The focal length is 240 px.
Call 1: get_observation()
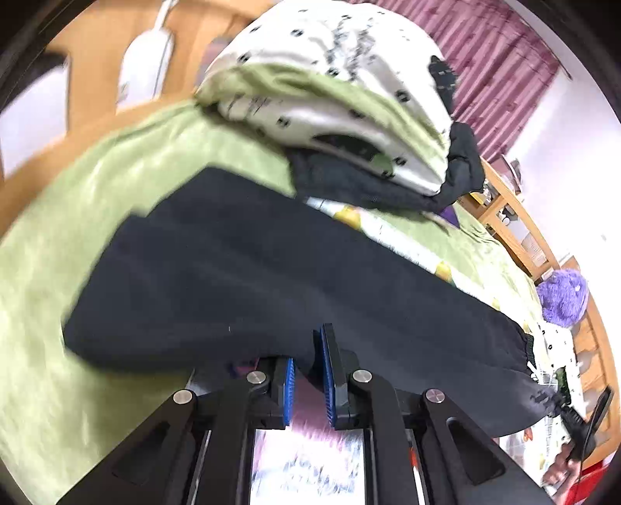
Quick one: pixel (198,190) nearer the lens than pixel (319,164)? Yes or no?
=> yes
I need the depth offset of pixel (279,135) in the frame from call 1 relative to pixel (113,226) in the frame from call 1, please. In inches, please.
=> approx. 9 in
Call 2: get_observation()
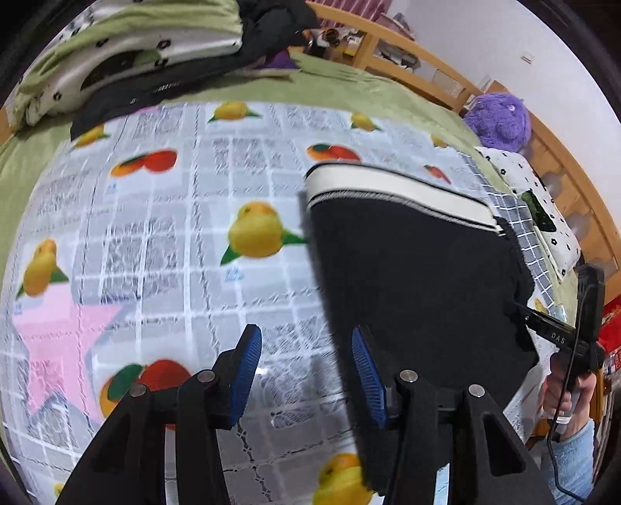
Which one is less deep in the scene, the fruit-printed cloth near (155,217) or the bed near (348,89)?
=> the fruit-printed cloth
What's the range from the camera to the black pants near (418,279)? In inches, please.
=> approx. 8 in
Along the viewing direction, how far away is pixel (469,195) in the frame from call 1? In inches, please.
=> approx. 55 in
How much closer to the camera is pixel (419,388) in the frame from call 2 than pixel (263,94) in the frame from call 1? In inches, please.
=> 12 in
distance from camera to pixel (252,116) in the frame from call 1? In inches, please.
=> approx. 17 in
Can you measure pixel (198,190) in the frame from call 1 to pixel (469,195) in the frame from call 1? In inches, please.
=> approx. 71 in
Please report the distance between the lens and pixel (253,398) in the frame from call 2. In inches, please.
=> approx. 6 in
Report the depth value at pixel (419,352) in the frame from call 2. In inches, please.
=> approx. 7 in
